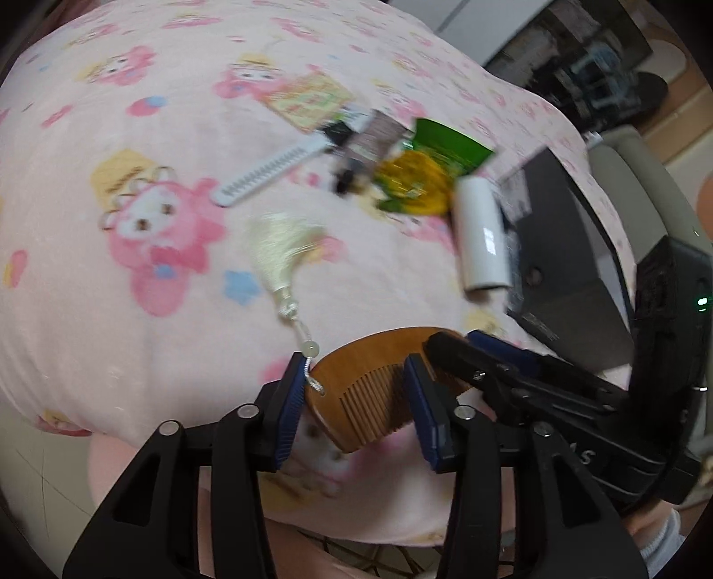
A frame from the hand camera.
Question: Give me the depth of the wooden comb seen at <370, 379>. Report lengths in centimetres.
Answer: Roughly 11.5 centimetres from the viewpoint.

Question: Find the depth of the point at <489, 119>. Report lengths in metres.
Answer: The depth is 0.463 metres.

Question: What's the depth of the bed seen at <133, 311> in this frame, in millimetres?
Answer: Looks like 96 millimetres.

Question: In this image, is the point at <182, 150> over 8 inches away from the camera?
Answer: nope

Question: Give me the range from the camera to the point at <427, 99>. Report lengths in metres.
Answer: Roughly 0.343 metres from the viewpoint.

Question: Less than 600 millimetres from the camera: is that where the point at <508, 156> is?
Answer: yep

